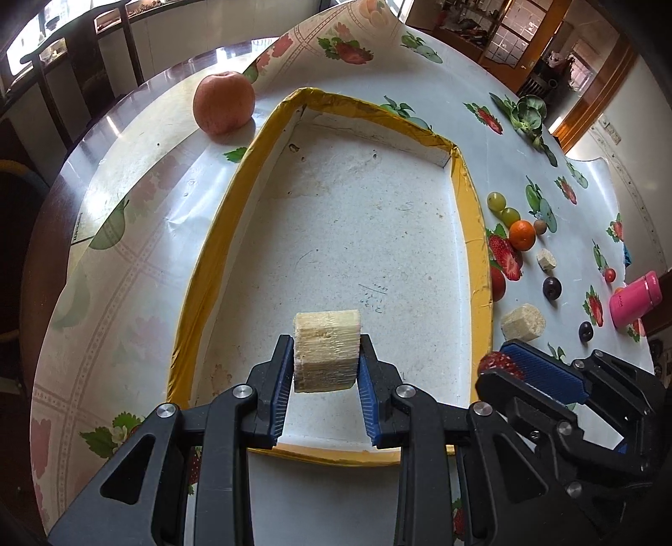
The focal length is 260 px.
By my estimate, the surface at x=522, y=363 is 9.8 cm from the camera.
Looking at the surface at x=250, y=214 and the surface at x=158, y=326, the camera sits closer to the surface at x=158, y=326.
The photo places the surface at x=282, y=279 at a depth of 17.9 cm.
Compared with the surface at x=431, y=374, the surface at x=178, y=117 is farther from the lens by 11.4 cm.
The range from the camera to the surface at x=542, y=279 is 23.9 cm.
